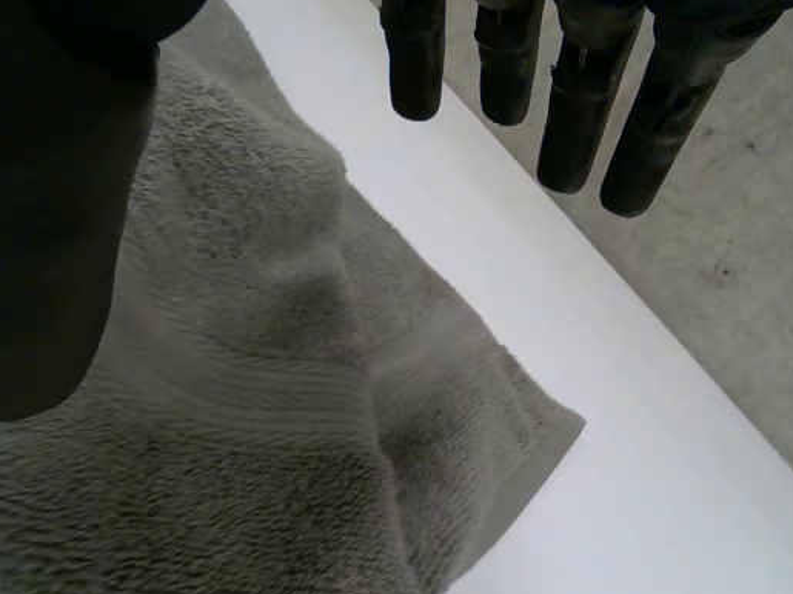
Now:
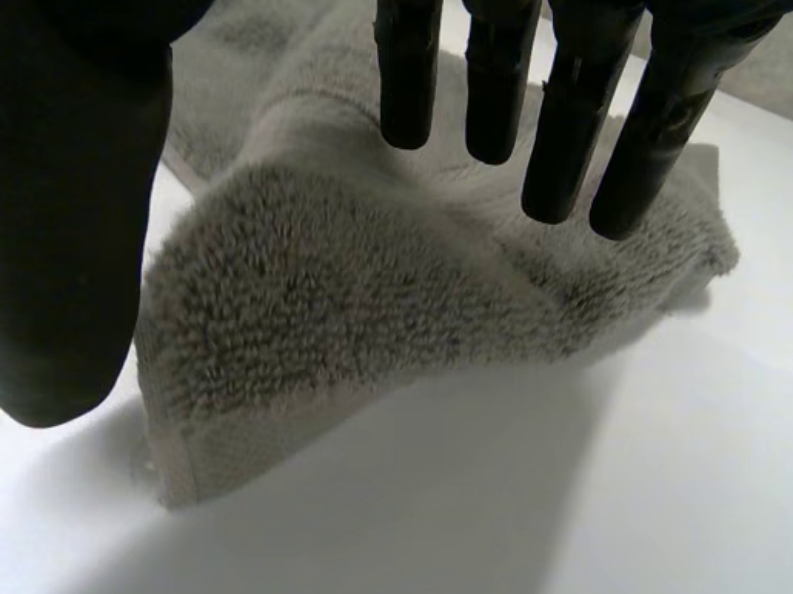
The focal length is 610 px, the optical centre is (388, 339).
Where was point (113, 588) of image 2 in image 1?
out of view
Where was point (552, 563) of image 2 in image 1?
out of view
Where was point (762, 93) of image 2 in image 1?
[701, 346]
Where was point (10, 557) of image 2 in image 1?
out of view
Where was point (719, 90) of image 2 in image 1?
[665, 325]
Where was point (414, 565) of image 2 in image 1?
out of view
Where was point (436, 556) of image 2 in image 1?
out of view
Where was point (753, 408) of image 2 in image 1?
out of view
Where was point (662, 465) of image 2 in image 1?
out of view
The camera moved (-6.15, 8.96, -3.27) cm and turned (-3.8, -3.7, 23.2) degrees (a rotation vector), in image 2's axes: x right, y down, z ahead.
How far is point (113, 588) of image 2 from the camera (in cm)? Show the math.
Same point in image 1: out of view, so can't triangulate
Depth by eye ~ 19.9 cm
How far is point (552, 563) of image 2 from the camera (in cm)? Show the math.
Same point in image 1: out of view, so can't triangulate
Depth by eye ~ 23.1 cm
